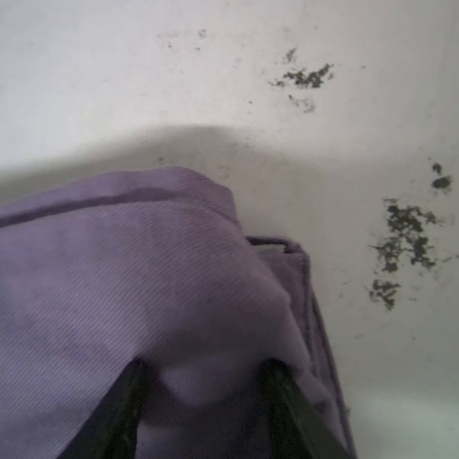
[INFO] the cloth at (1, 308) lateral offset from jaws: Left by 7.9 cm.
[INFO] the cloth camera range: 10.0 cm.
[INFO] Cam-frame end effector up/down to face the cloth: Up.
